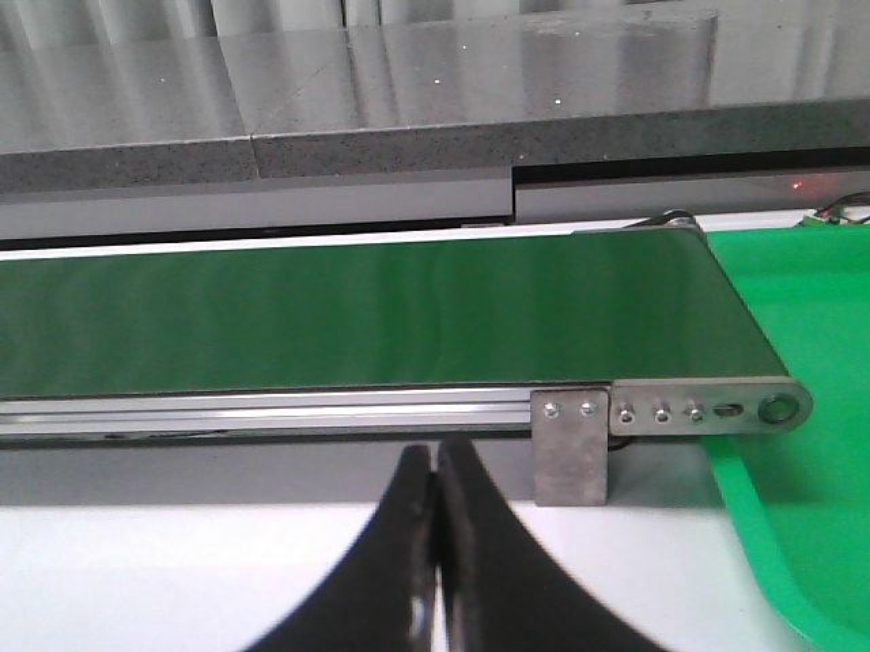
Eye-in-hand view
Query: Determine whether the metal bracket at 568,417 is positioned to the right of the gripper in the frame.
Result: Yep
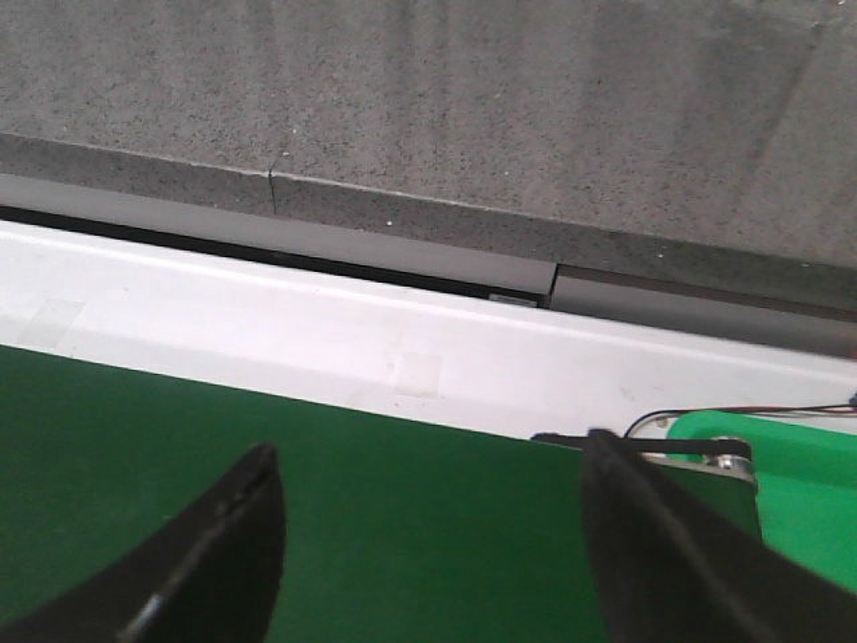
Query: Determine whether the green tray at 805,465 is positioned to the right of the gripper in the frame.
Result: Yep
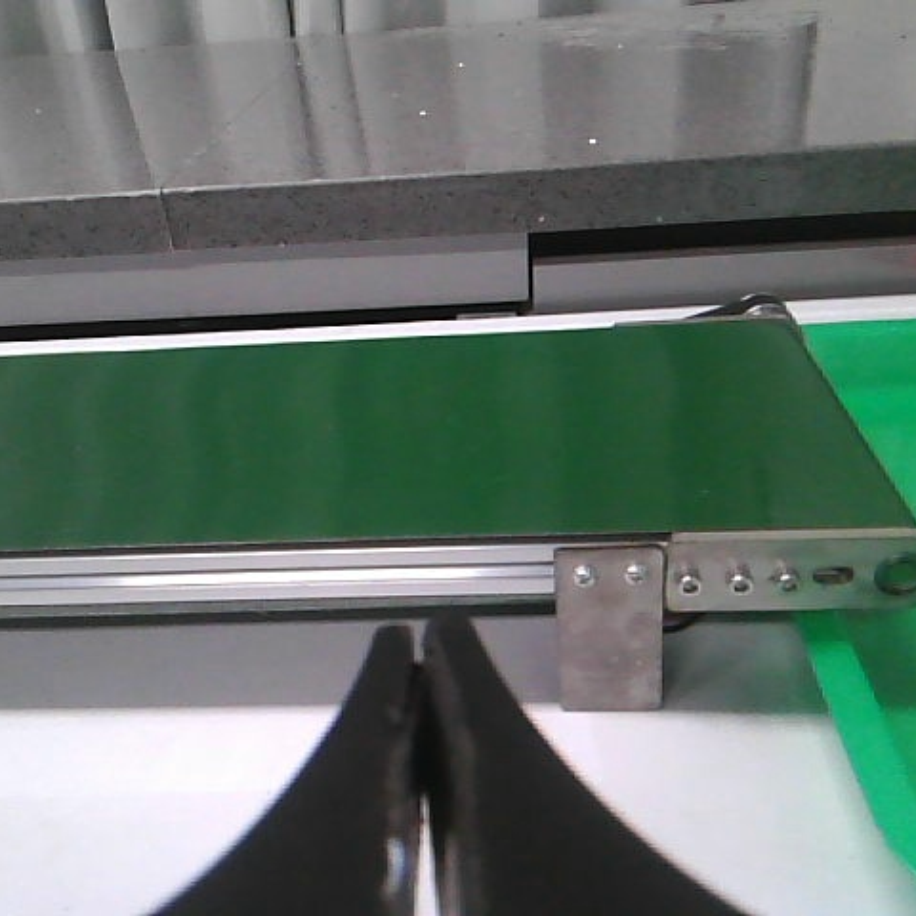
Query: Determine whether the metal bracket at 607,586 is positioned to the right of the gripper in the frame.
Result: Yep
